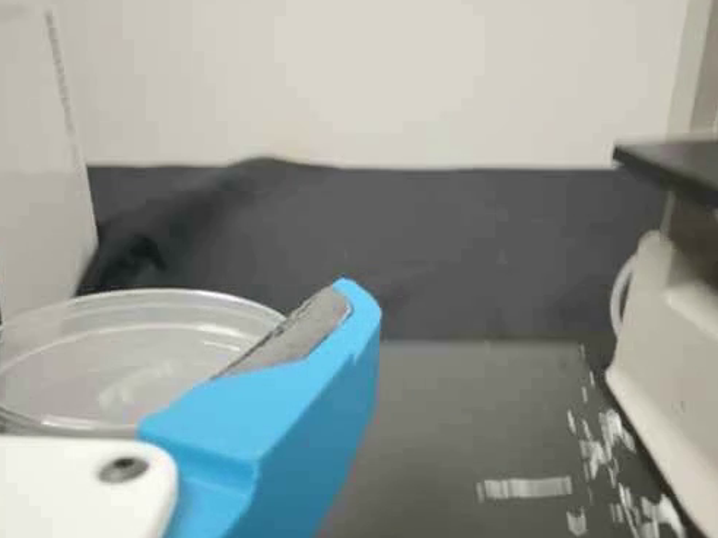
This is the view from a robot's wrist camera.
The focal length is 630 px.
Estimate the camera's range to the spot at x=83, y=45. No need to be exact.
Estimated at 111 centimeters.
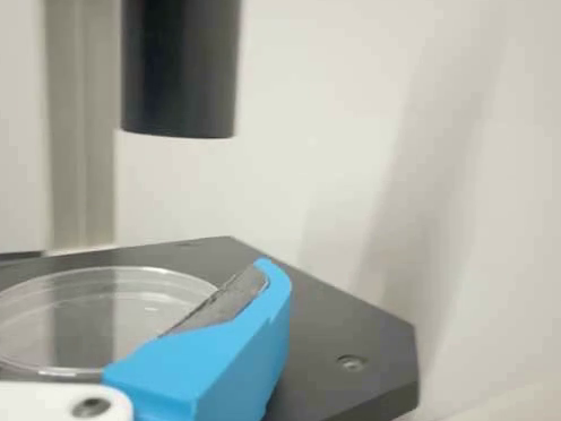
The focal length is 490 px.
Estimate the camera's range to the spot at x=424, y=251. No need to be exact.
Estimated at 45 centimeters.
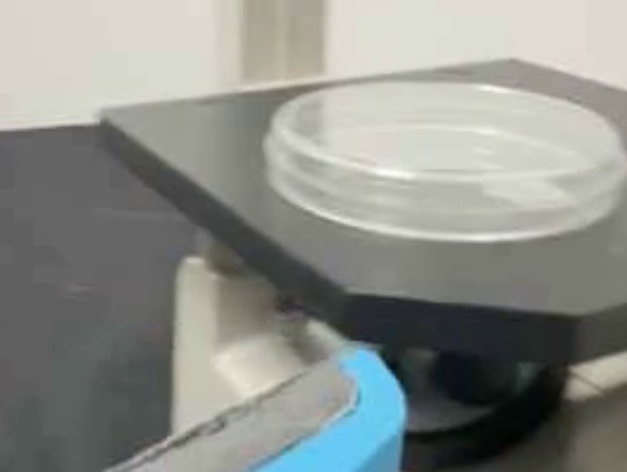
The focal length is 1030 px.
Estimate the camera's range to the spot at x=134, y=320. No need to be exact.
Estimated at 63 centimeters.
